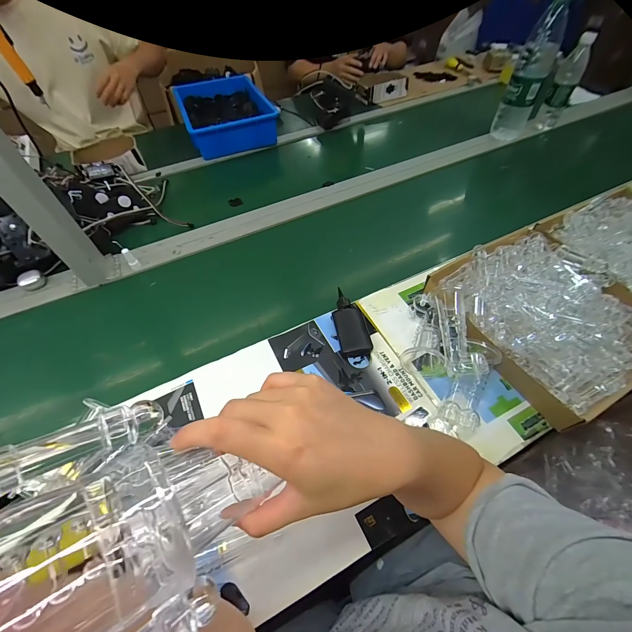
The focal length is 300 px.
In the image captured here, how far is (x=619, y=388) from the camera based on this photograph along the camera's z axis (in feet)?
1.347

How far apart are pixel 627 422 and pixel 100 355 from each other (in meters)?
1.165

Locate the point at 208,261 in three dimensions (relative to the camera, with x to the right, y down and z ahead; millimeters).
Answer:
(-305, -155, 857)

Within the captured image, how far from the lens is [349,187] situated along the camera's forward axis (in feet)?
2.719

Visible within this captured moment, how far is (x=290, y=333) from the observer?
0.552 m

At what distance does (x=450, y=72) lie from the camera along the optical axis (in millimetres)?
1321

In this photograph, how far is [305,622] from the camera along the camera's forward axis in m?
0.489

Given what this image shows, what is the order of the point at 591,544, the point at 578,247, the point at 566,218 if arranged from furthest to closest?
the point at 566,218, the point at 578,247, the point at 591,544

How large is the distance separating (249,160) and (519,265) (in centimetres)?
92.4

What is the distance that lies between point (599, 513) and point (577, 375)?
376 mm

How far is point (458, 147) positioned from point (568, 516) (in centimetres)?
95.9

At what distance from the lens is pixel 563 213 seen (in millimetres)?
649

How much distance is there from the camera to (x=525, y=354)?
1.459 feet

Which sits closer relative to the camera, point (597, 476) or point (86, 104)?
point (597, 476)

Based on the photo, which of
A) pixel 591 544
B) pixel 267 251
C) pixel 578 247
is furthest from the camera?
pixel 267 251

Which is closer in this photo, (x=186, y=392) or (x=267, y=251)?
(x=186, y=392)

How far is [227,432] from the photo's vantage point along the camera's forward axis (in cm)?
17.3

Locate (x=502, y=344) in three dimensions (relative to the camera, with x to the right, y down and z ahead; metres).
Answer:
(0.298, 0.045, 0.485)

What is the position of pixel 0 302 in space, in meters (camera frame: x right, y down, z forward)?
(-0.644, -0.027, 0.618)

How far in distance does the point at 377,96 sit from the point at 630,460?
1331 millimetres

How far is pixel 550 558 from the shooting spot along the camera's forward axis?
0.223 metres

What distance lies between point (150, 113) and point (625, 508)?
1.815m

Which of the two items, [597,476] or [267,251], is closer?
[597,476]
